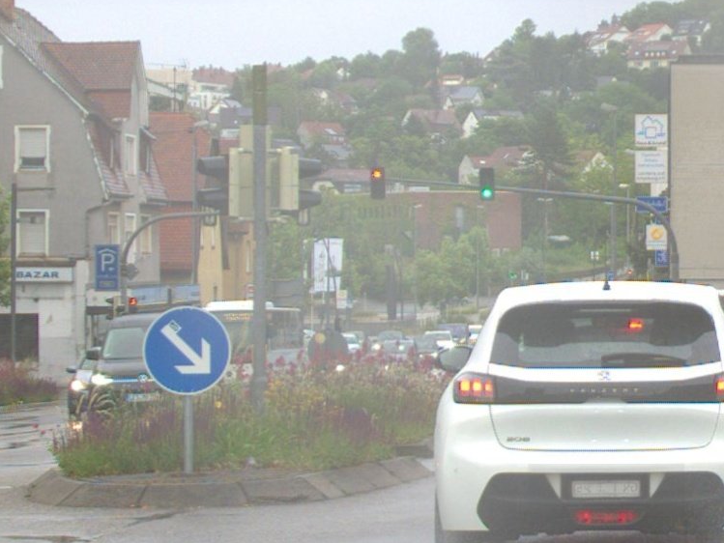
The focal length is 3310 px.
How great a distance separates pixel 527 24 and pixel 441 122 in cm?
88

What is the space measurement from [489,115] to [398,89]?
0.64m

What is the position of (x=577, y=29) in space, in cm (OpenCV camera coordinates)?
(146, -163, 2242)

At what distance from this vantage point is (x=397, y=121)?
22590mm

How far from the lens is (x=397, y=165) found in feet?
74.2

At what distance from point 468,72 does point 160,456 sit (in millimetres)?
3396

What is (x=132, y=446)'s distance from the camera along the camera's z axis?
23225mm

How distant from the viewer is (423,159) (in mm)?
22567

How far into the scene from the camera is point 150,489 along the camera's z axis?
22.4 meters

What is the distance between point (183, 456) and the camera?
2319 cm

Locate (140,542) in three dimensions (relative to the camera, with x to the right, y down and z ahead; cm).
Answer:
(-126, 154, 1903)

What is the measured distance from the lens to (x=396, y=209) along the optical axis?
22.5 meters

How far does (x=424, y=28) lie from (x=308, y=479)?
314cm

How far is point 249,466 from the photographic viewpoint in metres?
22.8

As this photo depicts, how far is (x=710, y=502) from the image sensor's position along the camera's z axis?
1516 cm

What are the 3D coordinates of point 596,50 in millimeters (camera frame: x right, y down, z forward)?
(1595, -1490, 22480)

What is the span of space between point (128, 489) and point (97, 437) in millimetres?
2302
